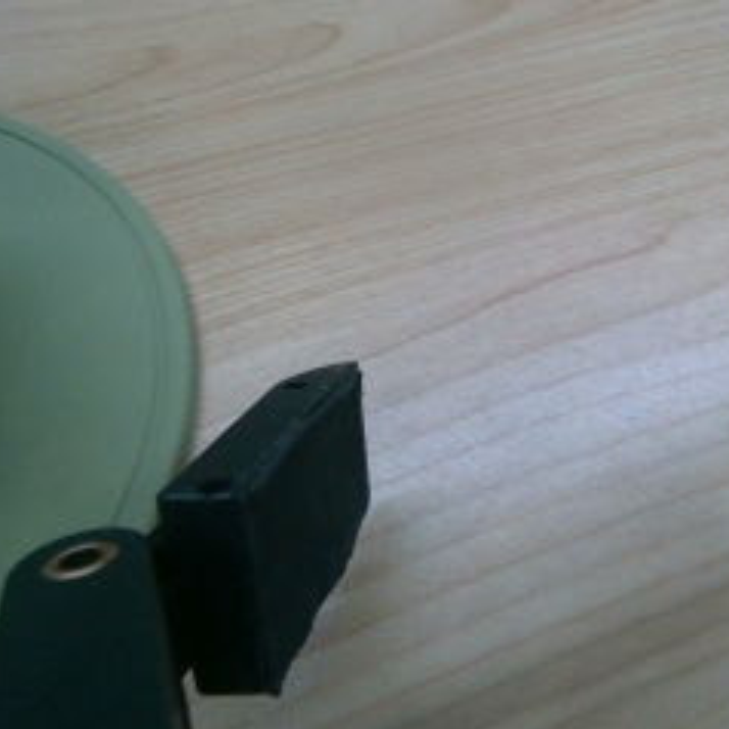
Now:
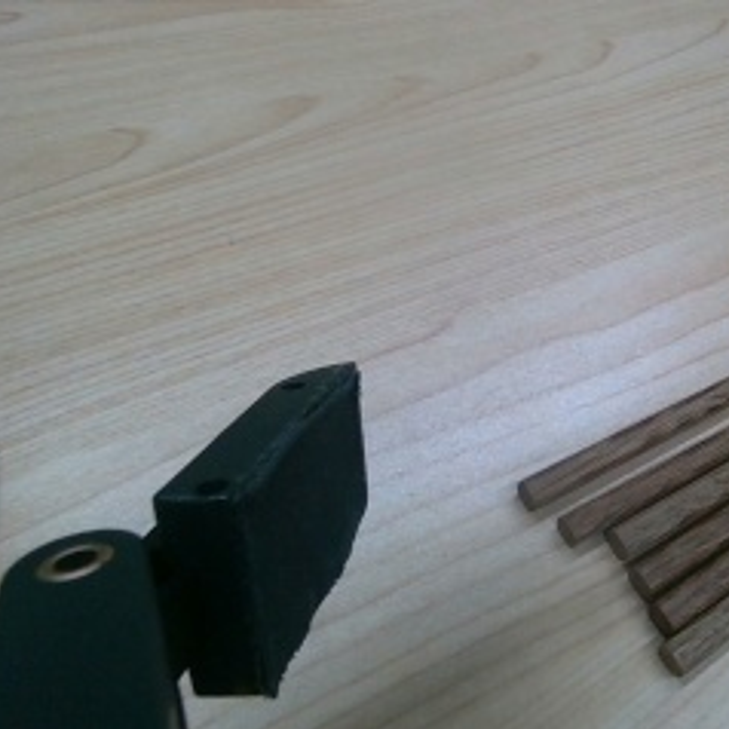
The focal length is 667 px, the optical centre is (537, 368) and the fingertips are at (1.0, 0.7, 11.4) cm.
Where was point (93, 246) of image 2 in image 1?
[291, 137]
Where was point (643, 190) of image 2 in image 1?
out of view
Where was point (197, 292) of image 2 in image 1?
[395, 188]
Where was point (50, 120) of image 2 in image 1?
[249, 13]
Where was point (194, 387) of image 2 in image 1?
[395, 285]
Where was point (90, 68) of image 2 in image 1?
out of view
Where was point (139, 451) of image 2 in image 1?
[341, 346]
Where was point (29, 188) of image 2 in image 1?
[230, 77]
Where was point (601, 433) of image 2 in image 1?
out of view
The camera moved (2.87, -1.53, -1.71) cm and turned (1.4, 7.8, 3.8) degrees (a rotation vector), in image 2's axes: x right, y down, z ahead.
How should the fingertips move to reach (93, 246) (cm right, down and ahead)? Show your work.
In image 1: (291, 137)
Lens distortion: small
With the camera's turn undone = (291, 137) rotated by (-1.4, -7.8, -3.8) degrees = (169, 162)
Disparity in y = 162 - 246 = -84 px
Pixels from centre = 162 - 368 = -206 px
Depth = (focal length * move down - pixels from centre * move ahead) / disparity = (667 * (-1.53) - (-206) * (-1.71)) / (-84) = (-1020.51 - 352.26) / (-84) = -1372.77 / (-84) = 16.3 cm
Right of the camera ~ -11.0 cm
Down from the camera ~ -3.0 cm
From the fingertips = (right, down, depth) - fingertips = (-11.0, -3.0, 16.3) - (1.0, 0.7, 11.4) = (-12.0, -3.7, 4.9) cm
Between the fingers? no
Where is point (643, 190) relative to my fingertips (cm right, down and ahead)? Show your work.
In image 1: out of view, so can't triangulate
Estimated depth ~ 21.4 cm
Right of the camera = (x - centre x) * depth / focal length = (643 - 537) * 21.4 / 667 = 3.4 cm
Down from the camera = (y - centre y) * depth / focal length = (190 - 368) * 21.4 / 667 = -5.7 cm
From the fingertips = (right, down, depth) - fingertips = (3.4, -5.7, 21.4) - (1.0, 0.7, 11.4) = (2.4, -6.4, 10.0) cm
Between the fingers? no
